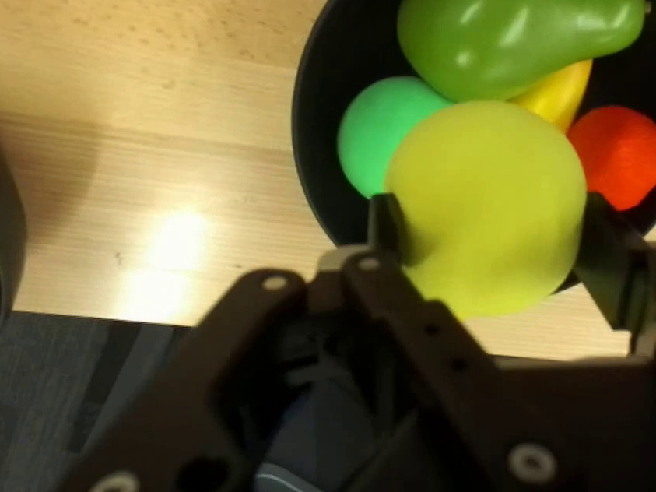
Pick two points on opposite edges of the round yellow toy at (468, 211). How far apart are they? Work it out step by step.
Physical span ≈ 5.0 cm
Opposite edges: (405, 228), (584, 183)
Apparent span = sqrt((584 - 405)^2 + (228 - 183)^2) = 185 px
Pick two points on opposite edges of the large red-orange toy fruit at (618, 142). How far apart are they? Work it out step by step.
Physical span ≈ 4.6 cm
Opposite edges: (605, 106), (640, 201)
Apparent span = sqrt((640 - 605)^2 + (201 - 106)^2) = 101 px
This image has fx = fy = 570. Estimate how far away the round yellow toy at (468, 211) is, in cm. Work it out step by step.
Distance from the camera = focal length * physical span / apparent span = 570 * 5.0 / 185 = 15.4 cm
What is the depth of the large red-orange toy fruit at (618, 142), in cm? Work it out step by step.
Distance from the camera = focal length * physical span / apparent span = 570 * 4.6 / 101 = 26.0 cm
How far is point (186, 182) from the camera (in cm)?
30.4
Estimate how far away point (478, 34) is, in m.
0.216
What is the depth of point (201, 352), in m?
0.096
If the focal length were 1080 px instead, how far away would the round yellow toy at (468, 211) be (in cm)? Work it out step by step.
Distance from the camera = focal length * physical span / apparent span = 1080 * 5.0 / 185 = 29.2 cm
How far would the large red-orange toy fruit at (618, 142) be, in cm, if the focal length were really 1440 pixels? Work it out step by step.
Distance from the camera = focal length * physical span / apparent span = 1440 * 4.6 / 101 = 65.6 cm
